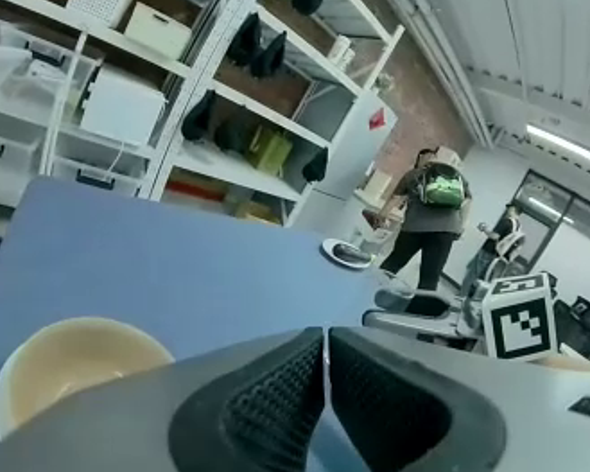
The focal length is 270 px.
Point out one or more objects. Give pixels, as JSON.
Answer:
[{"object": "bowl", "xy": [69, 370]}]

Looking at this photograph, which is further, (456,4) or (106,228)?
(456,4)

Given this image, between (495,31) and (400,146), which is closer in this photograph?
(495,31)

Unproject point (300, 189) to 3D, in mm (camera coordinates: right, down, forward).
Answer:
(35, -319, 1842)

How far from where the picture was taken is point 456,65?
216.0 cm

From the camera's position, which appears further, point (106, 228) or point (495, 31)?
point (495, 31)

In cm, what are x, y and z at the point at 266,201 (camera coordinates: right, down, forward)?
(-23.1, -27.0, 215.4)

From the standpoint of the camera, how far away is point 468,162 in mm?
4185

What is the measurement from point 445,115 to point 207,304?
402.0cm

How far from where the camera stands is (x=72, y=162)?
946 millimetres

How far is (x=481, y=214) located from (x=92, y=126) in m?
5.08

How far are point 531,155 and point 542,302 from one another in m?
5.14

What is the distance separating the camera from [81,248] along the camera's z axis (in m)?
0.29

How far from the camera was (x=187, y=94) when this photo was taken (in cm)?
108.6

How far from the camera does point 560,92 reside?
183.4 centimetres

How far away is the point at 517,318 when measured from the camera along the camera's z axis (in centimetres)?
19.1

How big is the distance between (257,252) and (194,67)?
982 mm

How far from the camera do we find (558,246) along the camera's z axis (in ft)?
10.57
